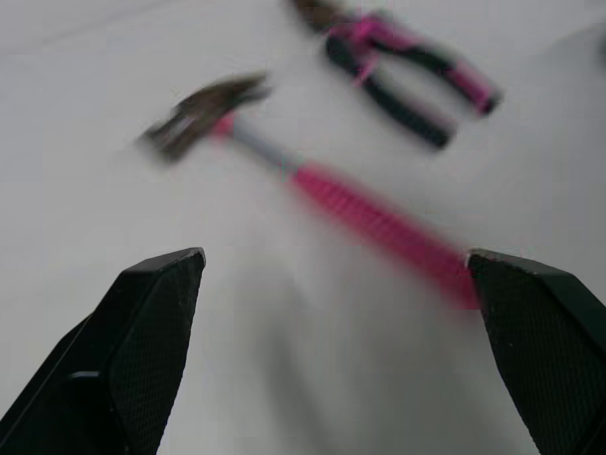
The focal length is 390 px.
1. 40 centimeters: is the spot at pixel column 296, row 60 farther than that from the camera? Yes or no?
no
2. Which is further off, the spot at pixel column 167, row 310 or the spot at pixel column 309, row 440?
the spot at pixel column 309, row 440
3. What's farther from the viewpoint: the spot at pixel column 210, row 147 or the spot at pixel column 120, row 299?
the spot at pixel column 210, row 147
